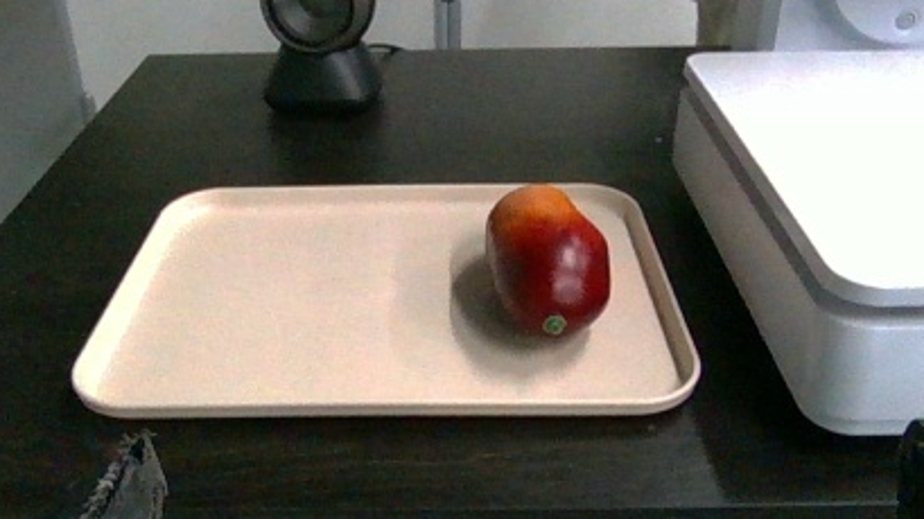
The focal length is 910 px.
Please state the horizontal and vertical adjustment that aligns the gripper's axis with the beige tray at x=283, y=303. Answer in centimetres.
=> 9.7 centimetres to the left, then 20.9 centimetres down.
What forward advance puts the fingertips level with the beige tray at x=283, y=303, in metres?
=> 0.348 metres.
